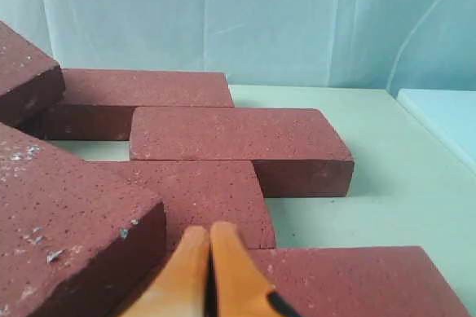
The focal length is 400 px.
The approach depth from the fingertips to the flecked brick at (55, 236) is about 10 centimetres.
The TCP must translate sideways to align with the flecked brick at (55, 236), by 9 centimetres to the left.
